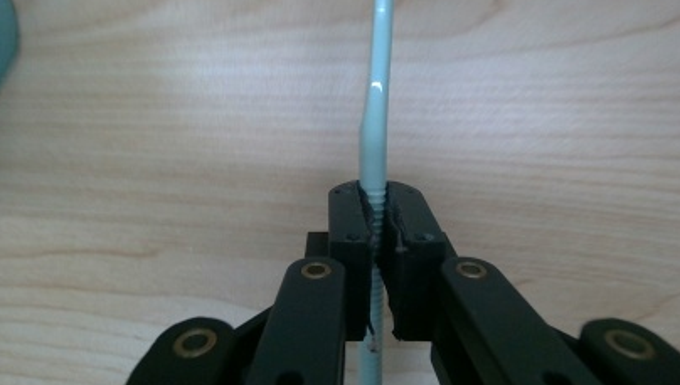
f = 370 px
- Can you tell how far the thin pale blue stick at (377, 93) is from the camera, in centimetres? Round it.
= 12
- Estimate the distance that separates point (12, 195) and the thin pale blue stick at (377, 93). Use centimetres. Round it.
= 14
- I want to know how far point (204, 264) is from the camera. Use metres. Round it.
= 0.13
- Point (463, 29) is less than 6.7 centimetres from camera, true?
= No
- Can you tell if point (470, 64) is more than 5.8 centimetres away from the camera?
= Yes
